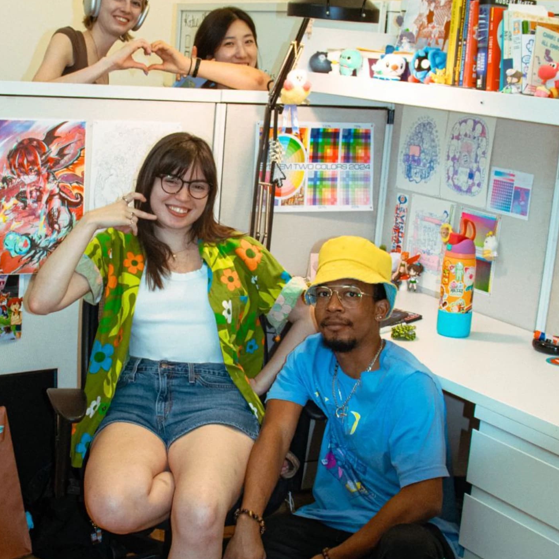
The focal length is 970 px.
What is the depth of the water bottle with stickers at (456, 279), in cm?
238.5
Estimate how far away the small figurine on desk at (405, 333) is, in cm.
236.3
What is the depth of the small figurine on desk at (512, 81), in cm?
211.5
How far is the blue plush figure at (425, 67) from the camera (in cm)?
239.1
